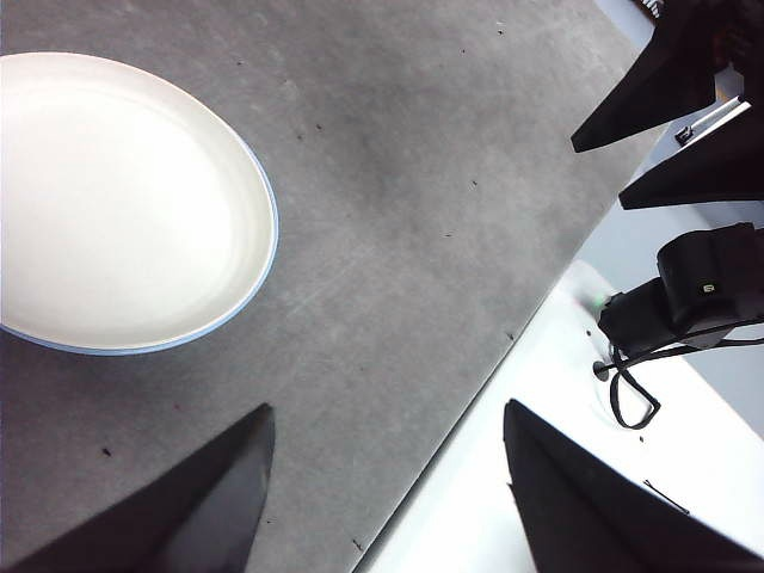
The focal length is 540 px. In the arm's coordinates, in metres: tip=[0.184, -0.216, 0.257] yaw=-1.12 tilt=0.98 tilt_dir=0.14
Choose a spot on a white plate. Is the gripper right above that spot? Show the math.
White plate: at (139, 220)
Spot straight below the gripper: (217, 540)
Offset right in the picture: about -0.081 m
Offset up in the picture: about 0.167 m
Picture right, in the arm's axes = (cos(yaw), sin(yaw)) = (cos(-1.12), sin(-1.12)) = (0.436, -0.900)
Picture up, in the arm's axes = (-sin(yaw), cos(yaw)) = (0.900, 0.436)
Move = offset right * picture right + offset up * picture up = -0.081 * (0.436, -0.900) + 0.167 * (0.900, 0.436) = (0.115, 0.146) m
Goal = tip + move = (0.184, -0.216) + (0.115, 0.146) = (0.299, -0.070) m
Distance to move = sqrt(0.115^2 + 0.146^2) = 0.186 m
Lined up (within 0.02 m)? 0.186 >= 0.02, so no
